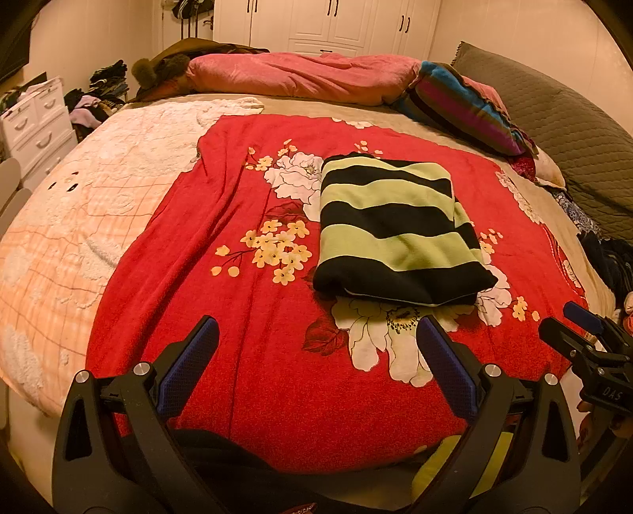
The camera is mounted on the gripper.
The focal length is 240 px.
Prompt: Not the pixel distance, the real one: how far is the spot at pixel (434, 348) from the folded green-and-black striped garment at (391, 233)?
Response: 0.185 m

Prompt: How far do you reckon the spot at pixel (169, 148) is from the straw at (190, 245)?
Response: I can't see the straw here.

Prompt: What's the depth to the spot at pixel (186, 142)?
Response: 0.456 m

Prompt: Estimate depth: the spot at pixel (182, 63).
Response: 0.676 m

